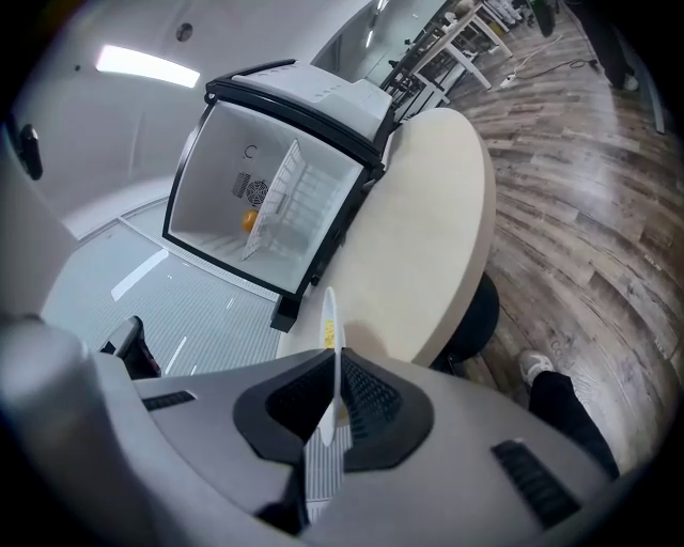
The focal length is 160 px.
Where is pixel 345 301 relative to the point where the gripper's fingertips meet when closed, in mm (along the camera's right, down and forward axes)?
(12, -6, 142)

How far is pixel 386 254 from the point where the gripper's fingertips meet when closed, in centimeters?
13.4

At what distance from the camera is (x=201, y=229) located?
421 millimetres

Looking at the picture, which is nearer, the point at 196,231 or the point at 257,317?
the point at 196,231

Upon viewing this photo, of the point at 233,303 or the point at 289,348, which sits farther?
the point at 233,303

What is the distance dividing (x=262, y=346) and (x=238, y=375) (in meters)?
0.924

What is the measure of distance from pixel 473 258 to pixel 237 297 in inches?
45.31

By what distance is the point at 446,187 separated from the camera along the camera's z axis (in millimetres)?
140

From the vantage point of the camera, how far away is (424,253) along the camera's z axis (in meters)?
0.137

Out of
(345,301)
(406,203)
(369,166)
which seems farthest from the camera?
(369,166)

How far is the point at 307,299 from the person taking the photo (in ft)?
1.677

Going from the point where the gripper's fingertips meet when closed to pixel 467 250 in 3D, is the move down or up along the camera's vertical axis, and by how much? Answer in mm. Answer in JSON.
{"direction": "up", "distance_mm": 68}

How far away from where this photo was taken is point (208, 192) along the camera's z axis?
412 millimetres

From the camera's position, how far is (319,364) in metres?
0.091

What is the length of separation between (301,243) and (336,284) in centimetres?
34.5

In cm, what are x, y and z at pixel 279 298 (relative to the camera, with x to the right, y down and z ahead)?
(-24.4, 10.5, 59.9)

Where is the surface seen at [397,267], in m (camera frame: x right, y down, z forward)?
(0.059, -0.004, 0.168)

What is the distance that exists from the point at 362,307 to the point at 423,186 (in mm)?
172

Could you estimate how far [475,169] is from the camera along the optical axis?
0.355ft

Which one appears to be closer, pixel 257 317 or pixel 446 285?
pixel 446 285

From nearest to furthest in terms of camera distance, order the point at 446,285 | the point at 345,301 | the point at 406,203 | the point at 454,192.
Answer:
the point at 446,285
the point at 454,192
the point at 406,203
the point at 345,301

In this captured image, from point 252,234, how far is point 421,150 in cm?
43.8

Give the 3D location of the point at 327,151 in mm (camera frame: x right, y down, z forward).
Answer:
(-36, -293, 339)

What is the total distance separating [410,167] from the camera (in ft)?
0.773

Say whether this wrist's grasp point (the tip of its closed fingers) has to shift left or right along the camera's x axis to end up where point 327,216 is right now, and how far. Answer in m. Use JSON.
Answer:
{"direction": "left", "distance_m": 0.038}

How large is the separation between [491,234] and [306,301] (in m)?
0.483

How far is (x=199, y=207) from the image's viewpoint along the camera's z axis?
399 mm
